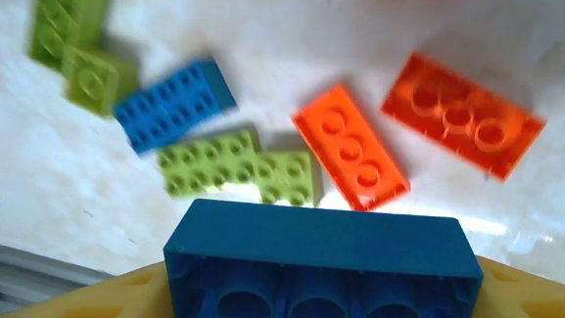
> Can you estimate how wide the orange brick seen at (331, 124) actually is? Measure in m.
0.031 m.
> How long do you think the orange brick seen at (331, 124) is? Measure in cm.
6.3 cm.
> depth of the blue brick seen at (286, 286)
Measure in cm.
8.3 cm.
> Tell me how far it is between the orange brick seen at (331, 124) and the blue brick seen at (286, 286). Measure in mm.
120 mm.
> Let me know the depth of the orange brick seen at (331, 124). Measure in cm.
19.6 cm.
